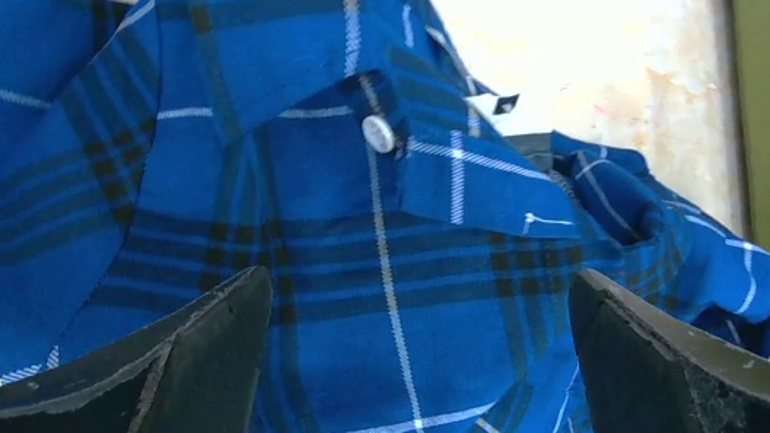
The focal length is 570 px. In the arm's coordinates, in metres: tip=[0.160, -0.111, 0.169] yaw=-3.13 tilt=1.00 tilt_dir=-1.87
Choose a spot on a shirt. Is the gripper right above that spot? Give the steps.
Shirt: pixel (152, 147)
Going straight down, the gripper lands at: (333, 270)
Gap right in the image ≈ -0.066 m
Gap up in the image ≈ 0.046 m
Image right, in the arm's axes = (cos(yaw), sin(yaw)) = (cos(-3.13), sin(-3.13)) = (-1.000, -0.012)
Image up, in the arm's axes = (-sin(yaw), cos(yaw)) = (0.012, -1.000)
Move = gap right × image right + gap up × image up = -0.066 × (-1.000, -0.012) + 0.046 × (0.012, -1.000) = (0.067, -0.045) m
Target = tip + move = (0.160, -0.111) + (0.067, -0.045) = (0.227, -0.156) m
Length of the move = √(0.067² + (-0.045)²) = 0.081 m
Lined up (within 0.02 m)? 0.081 ≥ 0.02, so no
